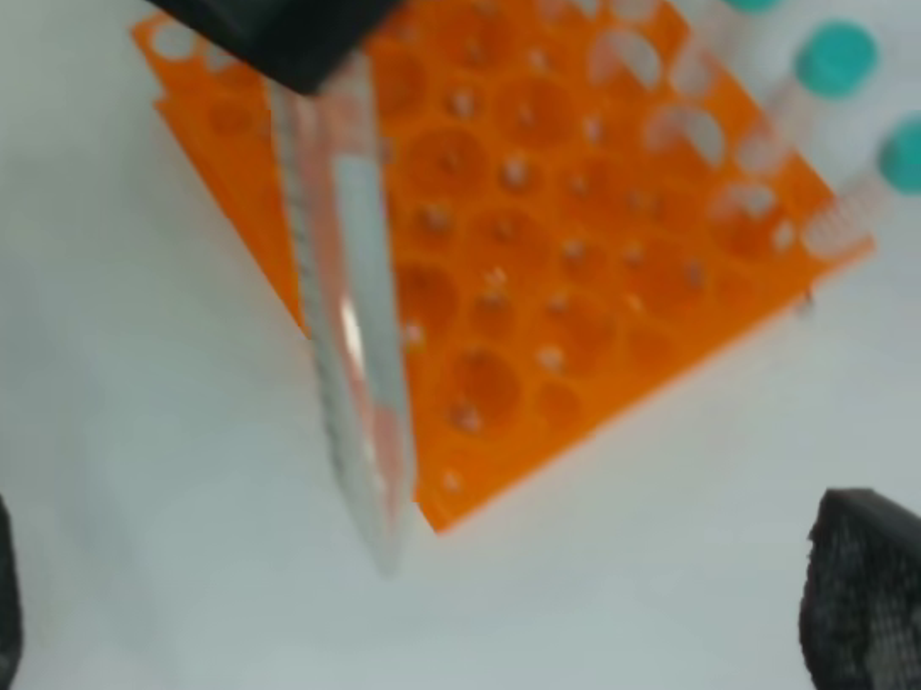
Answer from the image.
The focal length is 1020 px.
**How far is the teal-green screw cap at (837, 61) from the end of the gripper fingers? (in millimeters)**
Looks like 235 millimeters.

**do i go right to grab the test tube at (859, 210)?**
Yes

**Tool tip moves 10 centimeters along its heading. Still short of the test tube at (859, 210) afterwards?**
Yes

